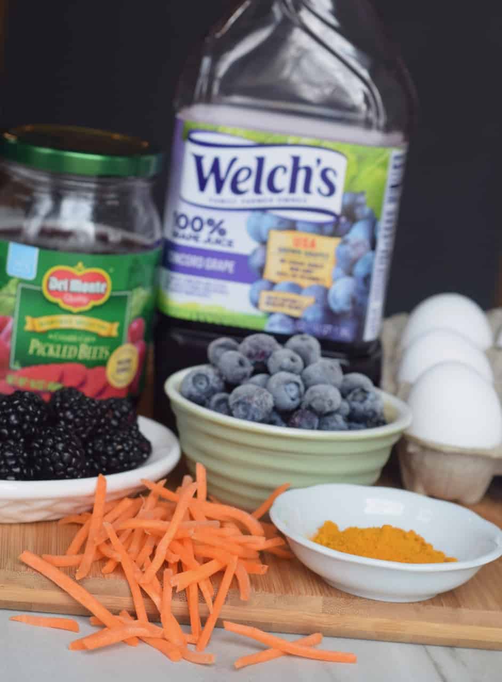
Of the white egg at (441, 353) and the julienned carrot pile, the more distant from the viewpoint is the white egg.
From the image, the width of the shredded carrot stick at (289, 645) is estimated at 0.4 cm.
Side to side, the width of the blueberry at (251, 403) is about 1.9 cm.
The white egg at (441, 353) and the blueberry at (251, 403) are 13.6 cm apart.
